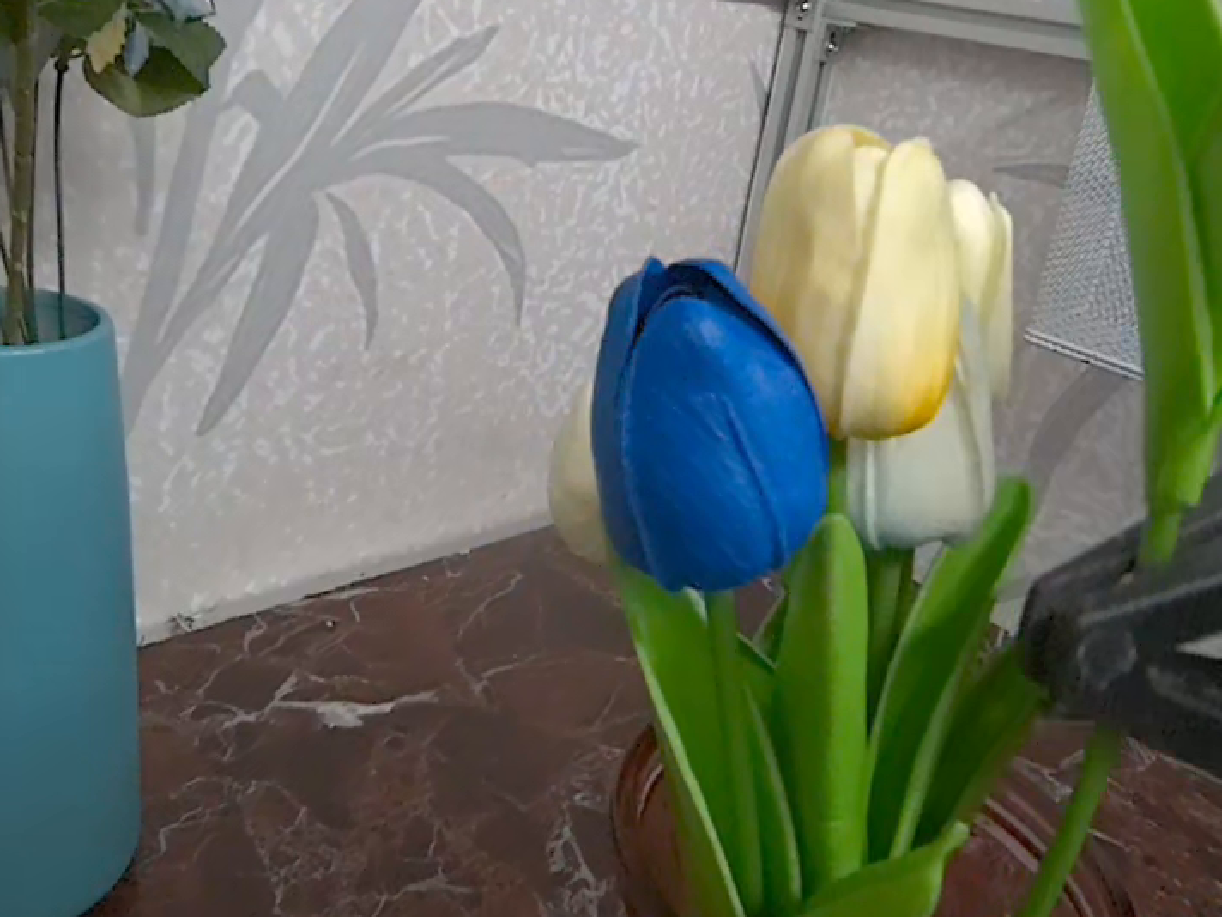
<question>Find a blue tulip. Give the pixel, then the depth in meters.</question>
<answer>(707, 425), 0.151 m</answer>
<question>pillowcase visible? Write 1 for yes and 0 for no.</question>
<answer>0</answer>
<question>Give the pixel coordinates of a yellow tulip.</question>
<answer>(857, 275)</answer>
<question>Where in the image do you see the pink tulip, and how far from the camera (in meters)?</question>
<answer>can't see any pink tulip</answer>
